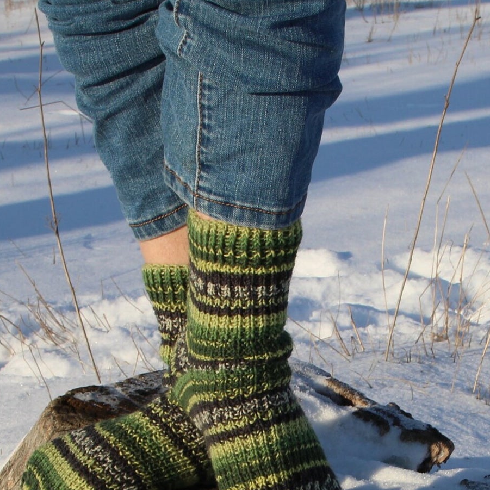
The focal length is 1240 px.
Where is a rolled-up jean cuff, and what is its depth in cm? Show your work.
Location: (234, 209)
Endpoints: (168, 185), (293, 222)
Apparent span = √((293 - 168)² + (222 - 185)²) = 130 px
Real span ≈ 10.2 cm
Distance = focal length · real span / apparent span = 1240 · 10.2 / 130 = 97.3 cm
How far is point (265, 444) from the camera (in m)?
1.04
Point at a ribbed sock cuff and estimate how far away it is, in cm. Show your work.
Location: (243, 245)
Endpoints: (190, 239), (296, 249)
Apparent span = √((296 - 190)² + (249 - 239)²) = 106 px
Real span ≈ 8.5 cm
Distance = focal length · real span / apparent span = 1240 · 8.5 / 106 = 99.4 cm
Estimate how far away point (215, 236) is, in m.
0.99
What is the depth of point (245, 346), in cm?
103.1
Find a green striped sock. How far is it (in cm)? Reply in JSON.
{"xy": [260, 412], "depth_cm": 105.1}
